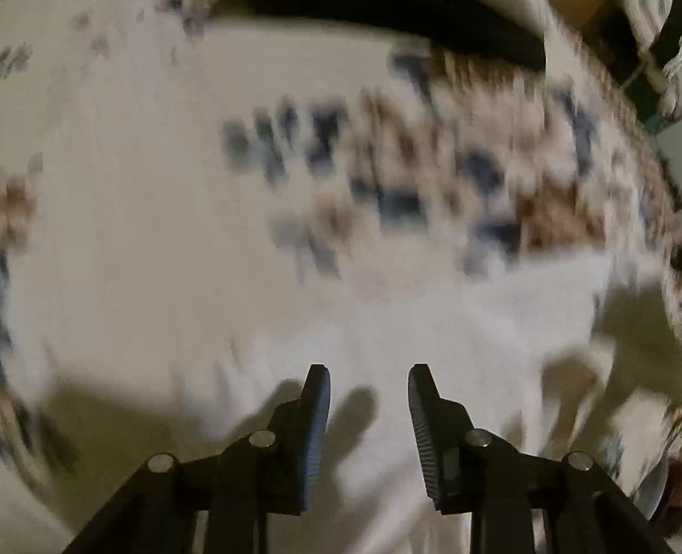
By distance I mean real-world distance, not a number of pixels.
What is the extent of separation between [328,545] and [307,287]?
13.8 cm

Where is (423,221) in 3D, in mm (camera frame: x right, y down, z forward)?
(49, -33, 197)

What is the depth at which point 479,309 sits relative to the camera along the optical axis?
0.19 metres

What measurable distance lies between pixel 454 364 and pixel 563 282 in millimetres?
118

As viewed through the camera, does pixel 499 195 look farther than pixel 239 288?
Yes

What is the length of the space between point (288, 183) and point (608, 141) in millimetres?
399

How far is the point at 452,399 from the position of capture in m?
0.17

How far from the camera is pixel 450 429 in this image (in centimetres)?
8.4

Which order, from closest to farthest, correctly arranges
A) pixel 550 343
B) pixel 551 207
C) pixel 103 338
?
pixel 103 338
pixel 550 343
pixel 551 207

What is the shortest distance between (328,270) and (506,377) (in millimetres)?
125

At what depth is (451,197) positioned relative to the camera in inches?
8.19

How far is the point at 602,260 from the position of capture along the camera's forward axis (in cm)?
23.5

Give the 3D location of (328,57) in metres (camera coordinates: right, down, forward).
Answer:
(-0.012, -0.165, 0.217)

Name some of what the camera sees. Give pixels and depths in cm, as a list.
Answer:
- floral cover [113,184]: 15.5 cm
- white garment [419,329]: 17.7 cm

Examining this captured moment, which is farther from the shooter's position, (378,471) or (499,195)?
(499,195)

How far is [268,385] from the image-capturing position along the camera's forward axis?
15.1cm

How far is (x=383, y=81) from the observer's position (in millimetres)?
223

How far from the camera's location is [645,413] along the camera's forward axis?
219 millimetres
